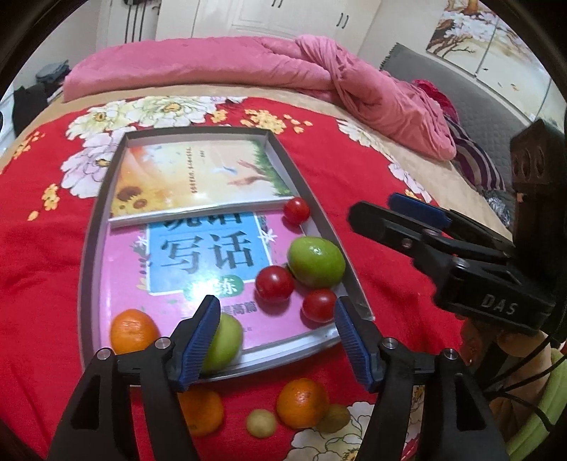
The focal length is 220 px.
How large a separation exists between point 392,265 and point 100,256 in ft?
1.04

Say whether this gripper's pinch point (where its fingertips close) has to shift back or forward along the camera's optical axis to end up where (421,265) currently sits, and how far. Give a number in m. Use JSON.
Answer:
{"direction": "back", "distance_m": 0.045}

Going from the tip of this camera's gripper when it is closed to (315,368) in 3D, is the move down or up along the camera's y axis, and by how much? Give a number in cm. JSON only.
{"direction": "down", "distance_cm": 7.0}

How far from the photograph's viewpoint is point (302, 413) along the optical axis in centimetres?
11.8

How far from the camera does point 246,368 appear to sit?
0.411 ft

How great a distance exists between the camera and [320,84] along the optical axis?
593 mm

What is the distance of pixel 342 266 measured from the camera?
182mm

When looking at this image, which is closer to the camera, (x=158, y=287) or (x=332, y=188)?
(x=158, y=287)

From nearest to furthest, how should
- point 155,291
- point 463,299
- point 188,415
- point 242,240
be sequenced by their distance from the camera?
point 463,299 < point 188,415 < point 155,291 < point 242,240

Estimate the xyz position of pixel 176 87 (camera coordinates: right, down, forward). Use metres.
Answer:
(-0.282, -0.427, 0.438)

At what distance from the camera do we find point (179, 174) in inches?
8.94

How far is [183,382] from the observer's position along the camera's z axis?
0.202ft

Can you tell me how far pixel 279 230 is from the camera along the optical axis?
0.23 metres

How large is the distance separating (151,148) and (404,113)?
0.66 meters

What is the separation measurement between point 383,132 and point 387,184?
14.23 inches

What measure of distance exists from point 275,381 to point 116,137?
385mm

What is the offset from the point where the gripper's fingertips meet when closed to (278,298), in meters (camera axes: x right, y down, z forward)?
(-0.001, 0.008, 0.037)

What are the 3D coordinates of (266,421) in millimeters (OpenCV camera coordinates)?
(-9, 125, 116)

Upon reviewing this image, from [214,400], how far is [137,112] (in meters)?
0.45

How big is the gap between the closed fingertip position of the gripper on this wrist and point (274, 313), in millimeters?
51

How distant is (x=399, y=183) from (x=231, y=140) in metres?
0.30

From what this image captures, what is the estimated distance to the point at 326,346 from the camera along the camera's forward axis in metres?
0.14

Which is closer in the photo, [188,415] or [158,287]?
[188,415]

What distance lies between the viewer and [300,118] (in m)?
0.40

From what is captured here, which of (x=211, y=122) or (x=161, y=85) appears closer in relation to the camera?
(x=211, y=122)

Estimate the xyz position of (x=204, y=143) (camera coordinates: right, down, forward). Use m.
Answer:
(-0.105, -0.139, 0.273)

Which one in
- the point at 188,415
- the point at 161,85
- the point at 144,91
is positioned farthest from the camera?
the point at 161,85
